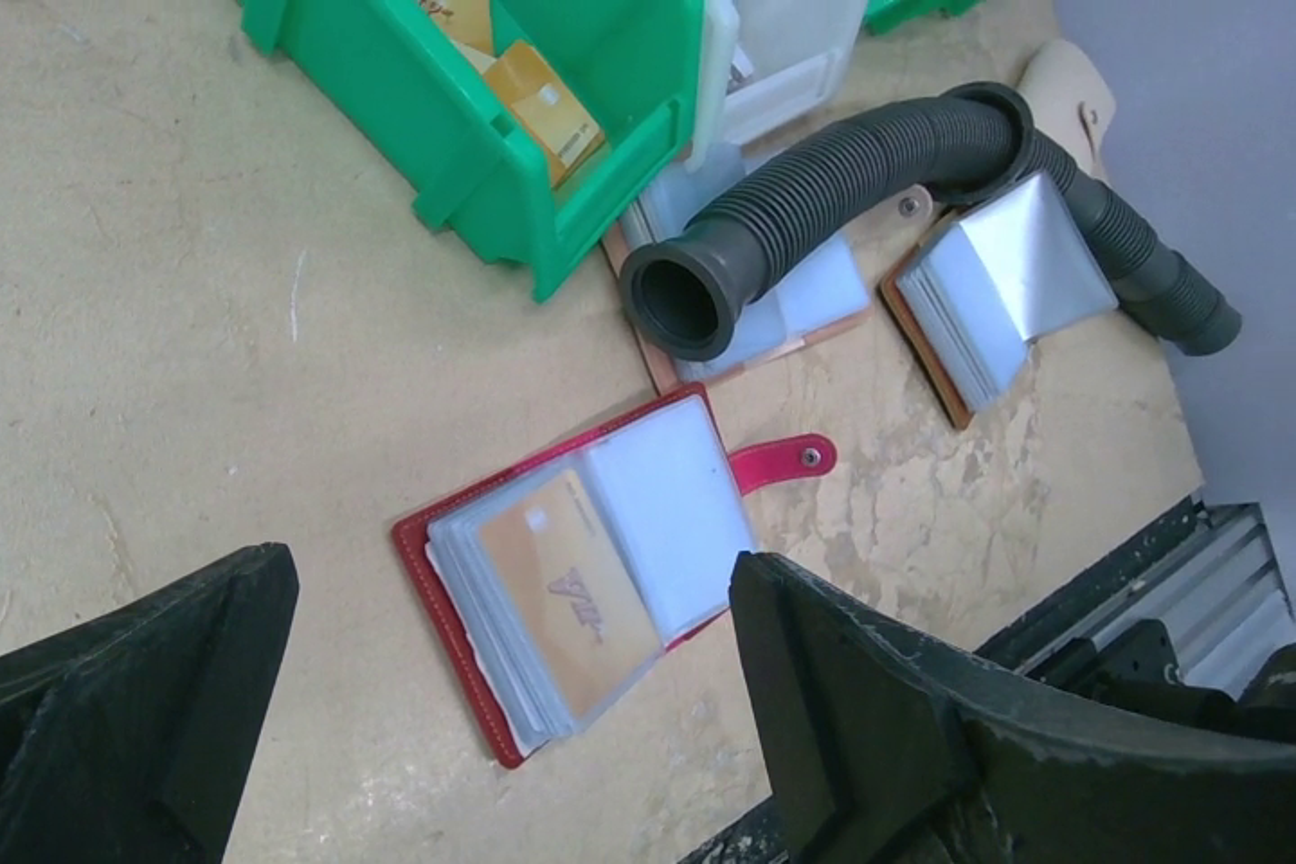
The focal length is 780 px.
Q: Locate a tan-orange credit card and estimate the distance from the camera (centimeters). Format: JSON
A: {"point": [569, 585], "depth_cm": 30.9}
